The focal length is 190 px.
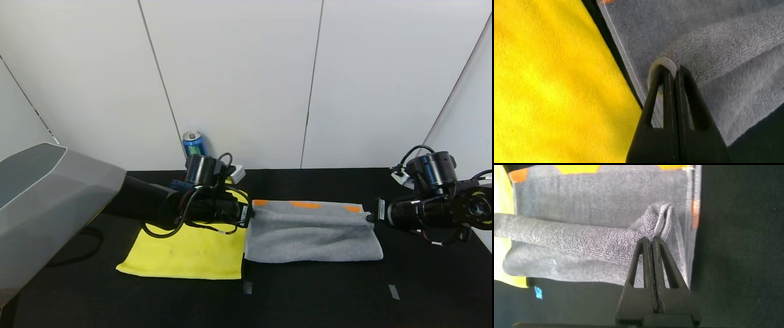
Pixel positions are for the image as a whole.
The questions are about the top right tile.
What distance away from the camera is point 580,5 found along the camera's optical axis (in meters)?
0.16

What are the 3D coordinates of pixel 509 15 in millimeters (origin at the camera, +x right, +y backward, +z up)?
(-101, -152, 52)

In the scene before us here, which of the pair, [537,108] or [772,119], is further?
[772,119]

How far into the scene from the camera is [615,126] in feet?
0.55

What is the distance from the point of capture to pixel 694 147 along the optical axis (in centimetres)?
7.5

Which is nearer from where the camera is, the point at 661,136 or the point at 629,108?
the point at 661,136

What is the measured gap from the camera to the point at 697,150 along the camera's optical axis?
0.244ft

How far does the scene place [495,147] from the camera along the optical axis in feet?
0.48

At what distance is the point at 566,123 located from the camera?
0.16m

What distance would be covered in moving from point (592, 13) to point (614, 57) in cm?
4.2

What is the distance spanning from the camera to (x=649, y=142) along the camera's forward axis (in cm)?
8.0

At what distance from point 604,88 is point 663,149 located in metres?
0.10

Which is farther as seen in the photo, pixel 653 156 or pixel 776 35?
pixel 776 35

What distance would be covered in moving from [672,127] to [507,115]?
135 mm

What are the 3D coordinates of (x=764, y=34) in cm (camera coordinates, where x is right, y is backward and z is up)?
(12.0, -17.2, 4.5)

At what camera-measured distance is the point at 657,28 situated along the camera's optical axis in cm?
18.2

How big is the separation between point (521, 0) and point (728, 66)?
0.594 feet

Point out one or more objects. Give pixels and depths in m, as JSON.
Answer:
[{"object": "yellow towel", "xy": [537, 83], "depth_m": 0.155}, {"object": "grey towel", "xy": [744, 54], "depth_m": 0.165}]
